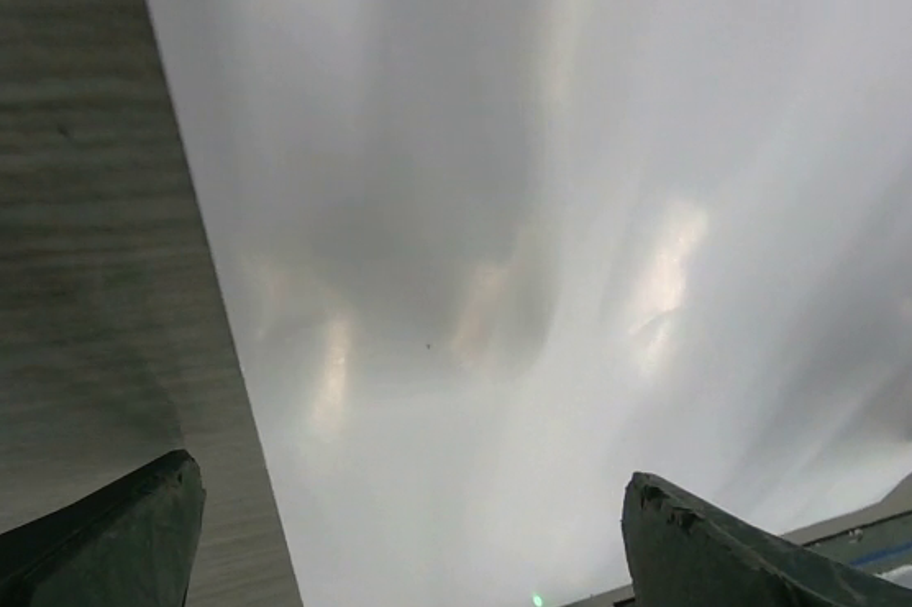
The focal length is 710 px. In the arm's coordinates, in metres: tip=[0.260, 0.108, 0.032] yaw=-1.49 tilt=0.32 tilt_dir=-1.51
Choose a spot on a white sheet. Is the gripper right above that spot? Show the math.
White sheet: pixel (673, 235)
Going straight down, the gripper lands at: (384, 399)
Offset right in the picture ~ 0.066 m
Offset up in the picture ~ 0.032 m
Picture right, in the arm's axes = (cos(yaw), sin(yaw)) = (cos(-1.49), sin(-1.49)) = (0.081, -0.997)
Picture up, in the arm's axes = (-sin(yaw), cos(yaw)) = (0.997, 0.081)
Move = offset right * picture right + offset up * picture up = 0.066 * (0.081, -0.997) + 0.032 * (0.997, 0.081) = (0.037, -0.063) m
New position = tip + move = (0.260, 0.108) + (0.037, -0.063) = (0.297, 0.045) m
Distance to move = sqrt(0.037**2 + (-0.063)**2) = 0.073 m
Lined up (within 0.02 m)? 0.073 >= 0.02, so no
